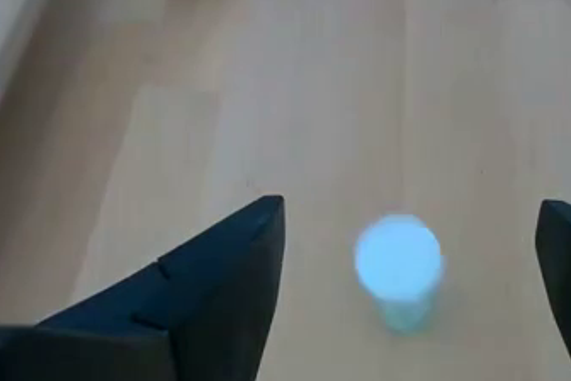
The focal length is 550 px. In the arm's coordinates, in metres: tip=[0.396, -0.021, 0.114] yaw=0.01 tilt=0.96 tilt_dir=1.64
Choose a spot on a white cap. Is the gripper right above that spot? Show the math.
White cap: at (398, 250)
Going straight down, the gripper lands at: (418, 361)
Offset right in the picture ≈ -0.004 m
Offset up in the picture ≈ 0.018 m
Picture right, in the arm's axes = (cos(yaw), sin(yaw)) = (cos(0.01), sin(0.01)) = (1.000, 0.010)
Picture up, in the arm's axes = (-sin(yaw), cos(yaw)) = (-0.010, 1.000)
Move = offset right · picture right + offset up · picture up = -0.004 · (1.000, 0.010) + 0.018 · (-0.010, 1.000) = (-0.004, 0.018) m
New position = tip + move = (0.396, -0.021) + (-0.004, 0.018) = (0.392, -0.003) m
Distance to move = √((-0.004)² + 0.018²) = 0.018 m
Lined up (within 0.02 m)? 0.018 < 0.02, so yes
